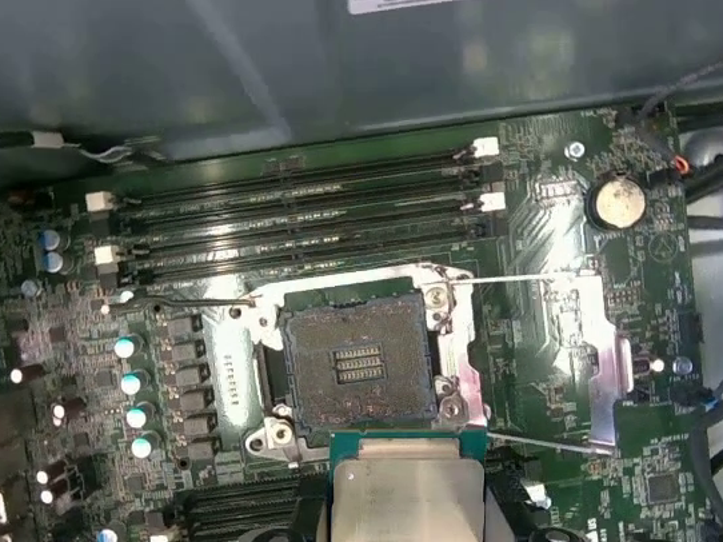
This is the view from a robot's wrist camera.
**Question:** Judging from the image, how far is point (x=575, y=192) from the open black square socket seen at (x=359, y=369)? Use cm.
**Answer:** around 11.6 centimeters

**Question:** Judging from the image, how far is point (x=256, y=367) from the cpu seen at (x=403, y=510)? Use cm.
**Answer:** around 9.8 centimeters

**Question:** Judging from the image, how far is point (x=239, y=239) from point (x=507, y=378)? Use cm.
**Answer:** around 12.6 centimeters

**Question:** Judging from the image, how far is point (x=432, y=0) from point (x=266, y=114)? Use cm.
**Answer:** around 8.2 centimeters

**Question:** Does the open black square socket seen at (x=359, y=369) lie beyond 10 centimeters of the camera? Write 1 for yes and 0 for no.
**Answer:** 1

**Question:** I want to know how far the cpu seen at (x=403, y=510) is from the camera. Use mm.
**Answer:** around 141 millimeters

